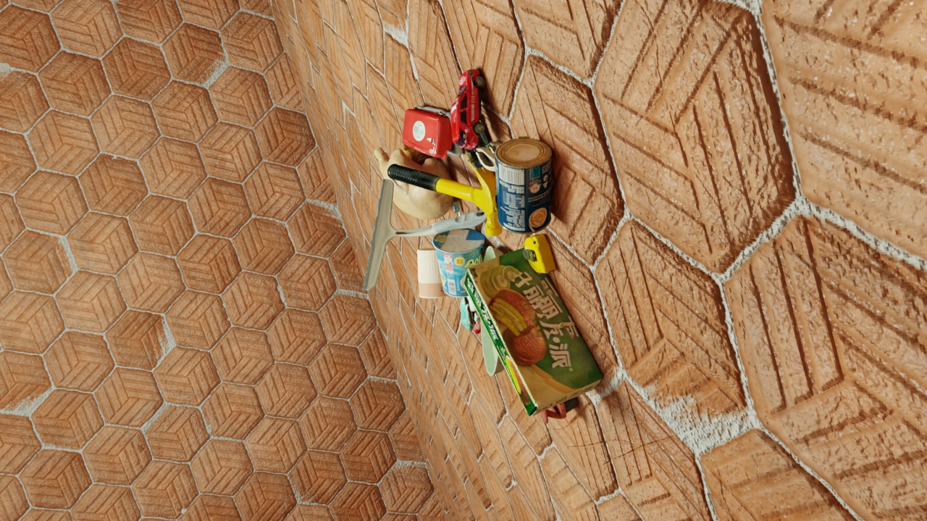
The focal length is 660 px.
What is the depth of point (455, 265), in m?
1.214
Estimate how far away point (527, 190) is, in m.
0.860
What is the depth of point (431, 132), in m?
1.224
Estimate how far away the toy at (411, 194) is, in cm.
135.9
